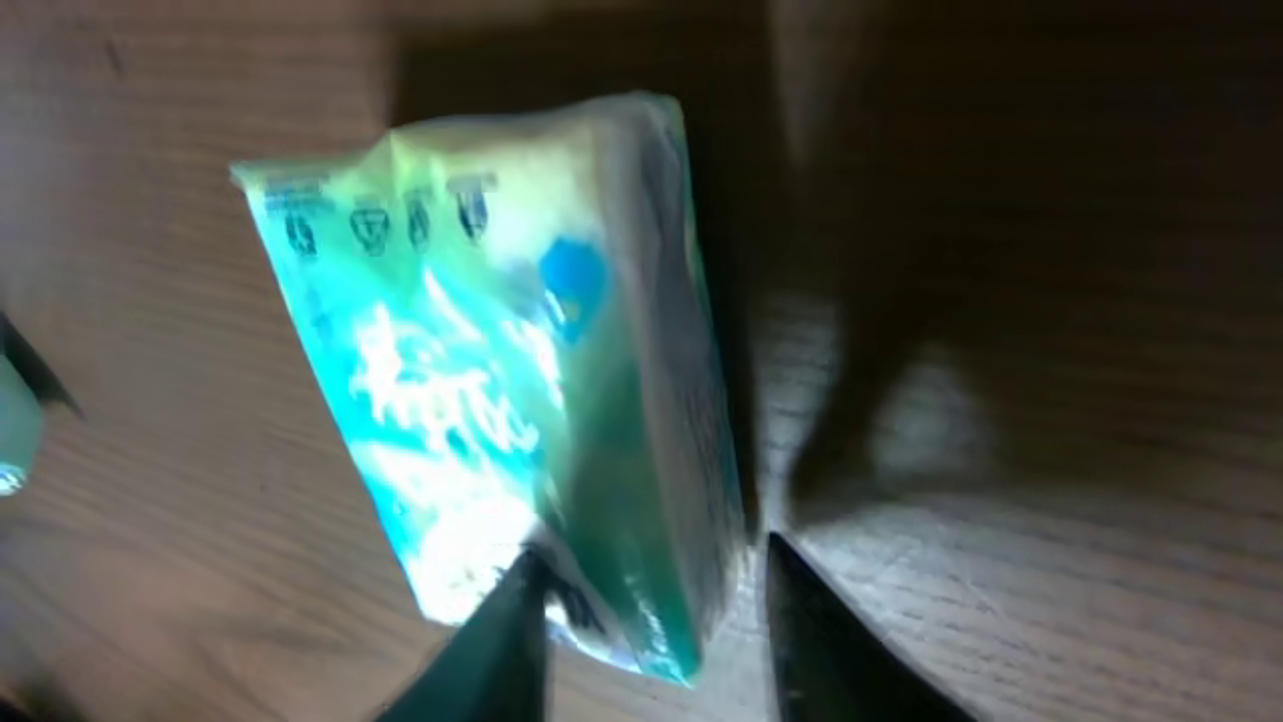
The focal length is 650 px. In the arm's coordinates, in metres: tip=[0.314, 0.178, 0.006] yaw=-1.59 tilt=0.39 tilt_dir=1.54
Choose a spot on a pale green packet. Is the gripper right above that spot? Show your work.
Pale green packet: pixel (484, 251)
Spot straight below the gripper: (634, 597)
Error right in the image ≈ -0.013 m
Error up in the image ≈ 0.053 m
Image right, in the arm's axes = (cos(yaw), sin(yaw)) = (cos(-1.59), sin(-1.59)) = (-0.019, -1.000)
Image up, in the arm's axes = (-sin(yaw), cos(yaw)) = (1.000, -0.019)
Move = error right × image right + error up × image up = -0.013 × (-0.019, -1.000) + 0.053 × (1.000, -0.019) = (0.053, 0.012) m
New position = tip + move = (0.314, 0.178) + (0.053, 0.012) = (0.367, 0.190) m
Length of the move = √(0.053² + 0.012²) = 0.054 m
Lined up (within 0.02 m)? 0.054 ≥ 0.02, so no
